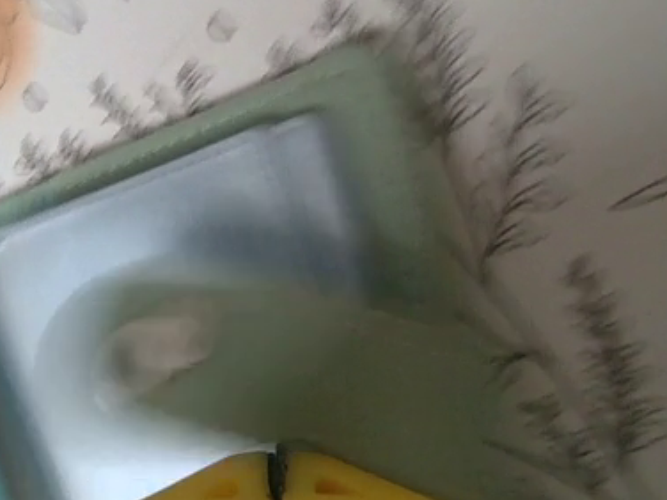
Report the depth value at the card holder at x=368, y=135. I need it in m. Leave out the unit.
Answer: 0.093
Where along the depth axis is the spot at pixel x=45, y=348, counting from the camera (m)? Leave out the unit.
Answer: 0.118
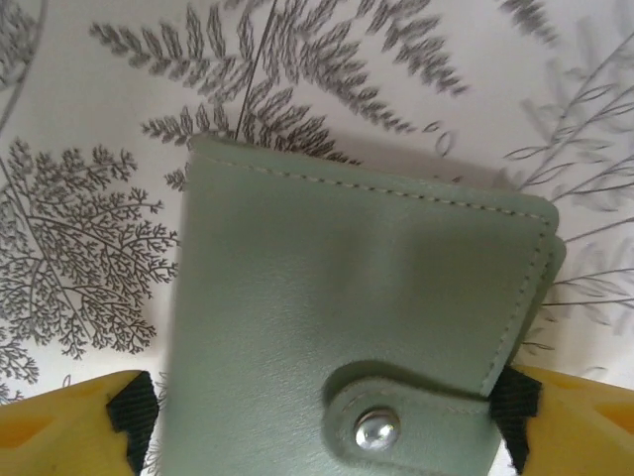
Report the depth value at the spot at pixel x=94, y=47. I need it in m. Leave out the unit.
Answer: 0.080
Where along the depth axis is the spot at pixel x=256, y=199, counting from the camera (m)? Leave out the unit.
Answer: 0.077
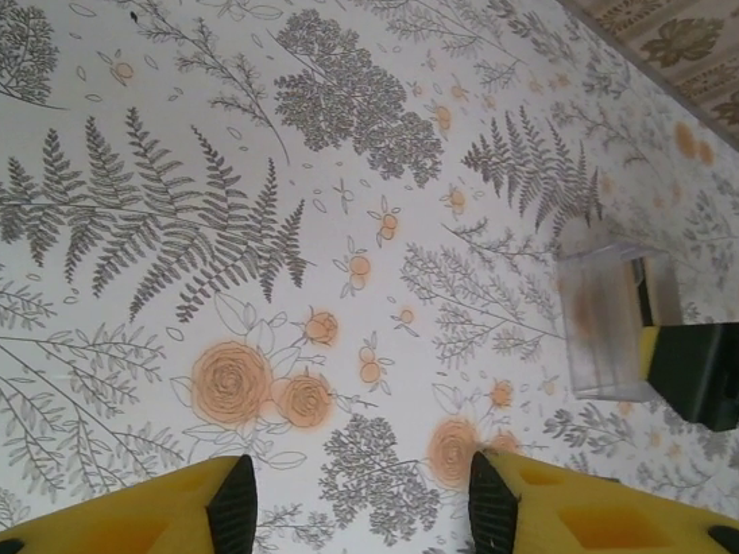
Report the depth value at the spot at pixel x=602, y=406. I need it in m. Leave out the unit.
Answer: 0.405
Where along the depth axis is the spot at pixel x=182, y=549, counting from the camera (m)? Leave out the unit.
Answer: 0.059
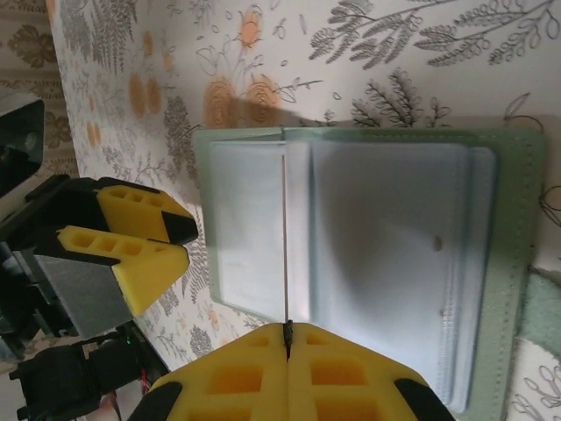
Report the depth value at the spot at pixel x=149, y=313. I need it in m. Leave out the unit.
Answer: 0.442
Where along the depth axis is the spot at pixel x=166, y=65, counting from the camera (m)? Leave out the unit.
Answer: 0.255
